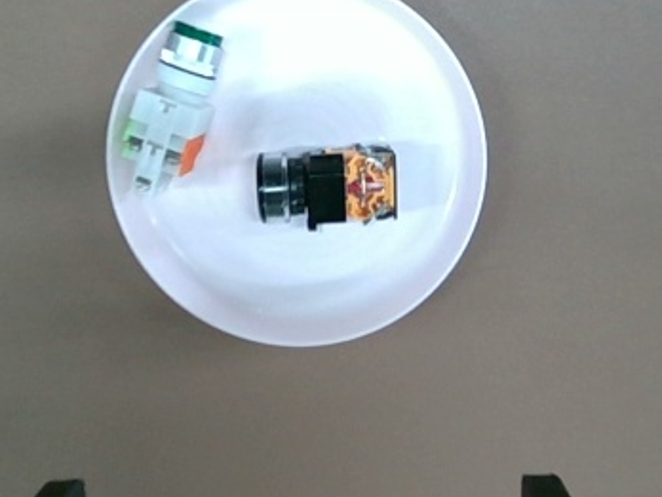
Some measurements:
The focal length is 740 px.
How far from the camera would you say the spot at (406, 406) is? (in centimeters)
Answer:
The depth is 40.9 cm.
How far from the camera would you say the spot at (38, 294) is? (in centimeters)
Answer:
The depth is 39.8 cm.
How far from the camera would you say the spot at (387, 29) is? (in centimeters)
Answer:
The depth is 35.2 cm.
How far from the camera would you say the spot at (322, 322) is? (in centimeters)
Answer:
The depth is 38.7 cm.
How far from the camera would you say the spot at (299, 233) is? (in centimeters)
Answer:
The depth is 38.4 cm.
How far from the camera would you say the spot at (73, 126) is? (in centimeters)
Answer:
The depth is 37.3 cm.
